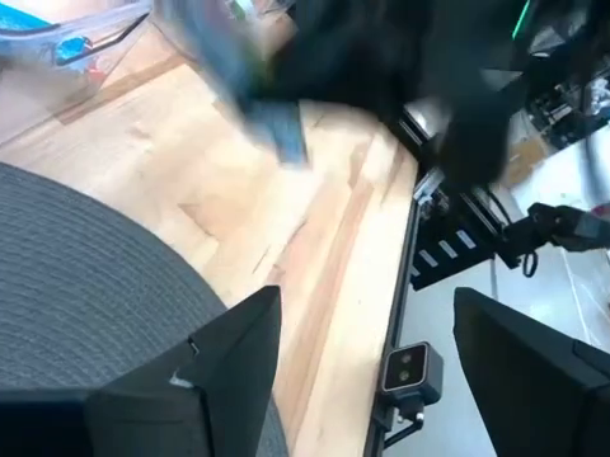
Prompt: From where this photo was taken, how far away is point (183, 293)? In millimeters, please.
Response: Approx. 278mm.

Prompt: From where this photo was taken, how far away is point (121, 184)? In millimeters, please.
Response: Approx. 291mm.

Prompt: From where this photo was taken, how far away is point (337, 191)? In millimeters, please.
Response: Approx. 473mm.

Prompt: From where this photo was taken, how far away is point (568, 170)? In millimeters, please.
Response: Approx. 3476mm.

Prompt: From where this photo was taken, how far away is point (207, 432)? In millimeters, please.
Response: Approx. 61mm.

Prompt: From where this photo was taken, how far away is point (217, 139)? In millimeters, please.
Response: Approx. 380mm.

